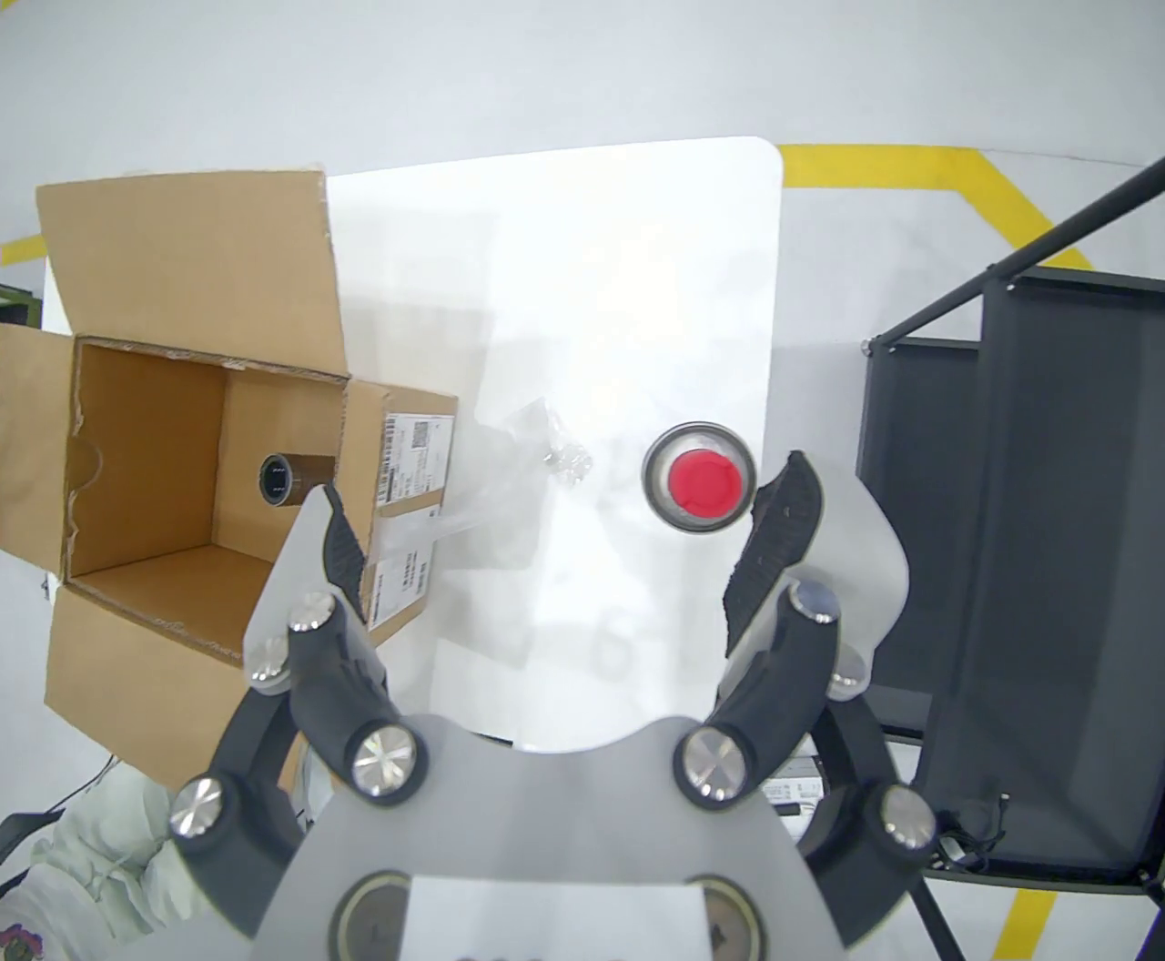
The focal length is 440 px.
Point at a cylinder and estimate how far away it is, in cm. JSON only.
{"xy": [278, 479], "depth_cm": 40.6}
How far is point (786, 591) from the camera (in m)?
0.078
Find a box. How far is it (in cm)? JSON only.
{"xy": [183, 263], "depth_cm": 27.5}
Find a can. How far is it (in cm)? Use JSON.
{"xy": [697, 486], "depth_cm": 20.7}
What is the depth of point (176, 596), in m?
0.392
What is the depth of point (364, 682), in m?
0.073
